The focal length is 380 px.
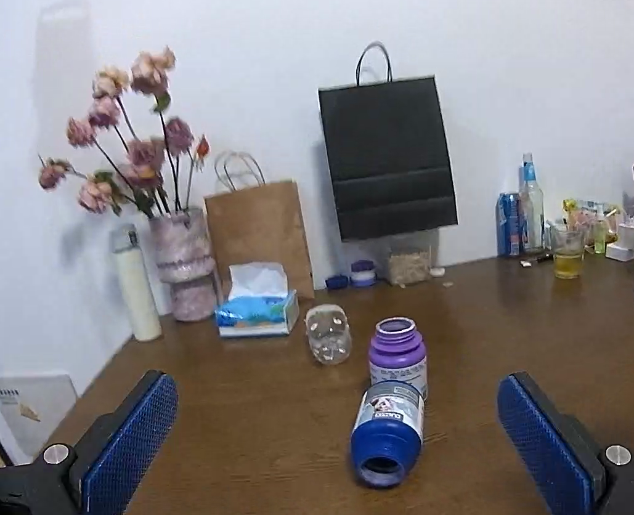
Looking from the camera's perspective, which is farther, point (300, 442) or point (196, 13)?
point (196, 13)

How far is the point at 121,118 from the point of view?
2.581 feet

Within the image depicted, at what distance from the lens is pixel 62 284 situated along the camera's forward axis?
2.828 ft

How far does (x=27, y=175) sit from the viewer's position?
794 millimetres

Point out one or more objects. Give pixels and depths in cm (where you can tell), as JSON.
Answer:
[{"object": "purple bottle", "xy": [398, 358], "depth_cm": 37.0}, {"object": "flower vase", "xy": [182, 260], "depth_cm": 75.5}, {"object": "clear plastic bottle", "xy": [330, 343]}, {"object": "blue cup-like bottle", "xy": [389, 435], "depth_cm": 27.9}]

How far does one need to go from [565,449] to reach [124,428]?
105 mm

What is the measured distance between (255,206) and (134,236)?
26.7 centimetres

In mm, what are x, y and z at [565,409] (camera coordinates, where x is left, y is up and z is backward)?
(-263, -162, -316)

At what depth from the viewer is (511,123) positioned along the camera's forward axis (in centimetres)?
86.1

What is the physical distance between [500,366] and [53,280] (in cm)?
105.0

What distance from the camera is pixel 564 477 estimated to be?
62mm

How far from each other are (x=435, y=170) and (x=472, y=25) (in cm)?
46.2

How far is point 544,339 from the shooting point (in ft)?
1.557

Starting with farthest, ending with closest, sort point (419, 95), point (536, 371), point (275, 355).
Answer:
point (419, 95) → point (275, 355) → point (536, 371)

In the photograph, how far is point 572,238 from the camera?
71.2 centimetres

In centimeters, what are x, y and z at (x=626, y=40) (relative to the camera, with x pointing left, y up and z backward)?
(-104.7, 75.5, -80.6)

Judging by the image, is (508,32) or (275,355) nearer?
(275,355)

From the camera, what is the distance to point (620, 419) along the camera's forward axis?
0.270 metres
